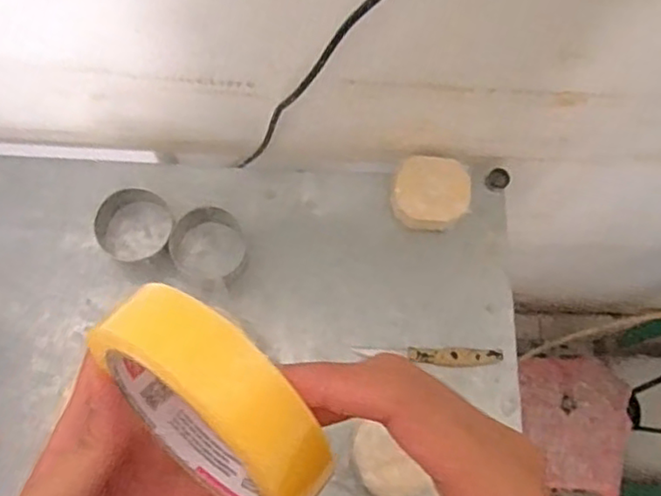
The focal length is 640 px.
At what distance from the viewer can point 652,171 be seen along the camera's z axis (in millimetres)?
765

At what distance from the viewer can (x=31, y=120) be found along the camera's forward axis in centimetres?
69.7

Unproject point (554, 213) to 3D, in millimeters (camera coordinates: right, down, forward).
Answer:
(317, -49, 913)

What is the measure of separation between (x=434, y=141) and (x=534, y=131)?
0.106 m

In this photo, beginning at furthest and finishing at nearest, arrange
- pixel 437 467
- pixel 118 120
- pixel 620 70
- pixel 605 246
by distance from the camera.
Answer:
pixel 605 246
pixel 118 120
pixel 620 70
pixel 437 467

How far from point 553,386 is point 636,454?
25.4 centimetres

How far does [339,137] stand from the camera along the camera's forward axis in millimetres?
713

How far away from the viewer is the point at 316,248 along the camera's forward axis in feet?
2.410

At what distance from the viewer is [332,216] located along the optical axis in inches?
29.22

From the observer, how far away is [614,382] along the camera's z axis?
1243mm

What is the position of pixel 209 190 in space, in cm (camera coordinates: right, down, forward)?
(-14.3, -6.7, 74.2)

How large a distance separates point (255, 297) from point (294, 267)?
0.056 meters

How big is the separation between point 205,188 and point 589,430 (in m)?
0.876

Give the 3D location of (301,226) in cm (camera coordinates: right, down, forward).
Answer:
(-3.4, -2.5, 73.7)

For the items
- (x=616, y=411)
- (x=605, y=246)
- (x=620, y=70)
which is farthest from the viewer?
(x=616, y=411)

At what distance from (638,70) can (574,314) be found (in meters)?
0.931

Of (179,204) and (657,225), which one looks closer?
(179,204)

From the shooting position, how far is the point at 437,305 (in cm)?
71.1

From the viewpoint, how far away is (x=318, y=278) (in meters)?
0.731

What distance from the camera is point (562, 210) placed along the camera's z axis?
2.952 feet

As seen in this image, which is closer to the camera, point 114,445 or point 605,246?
point 114,445

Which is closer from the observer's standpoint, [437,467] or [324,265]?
[437,467]

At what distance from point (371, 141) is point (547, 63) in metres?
0.209
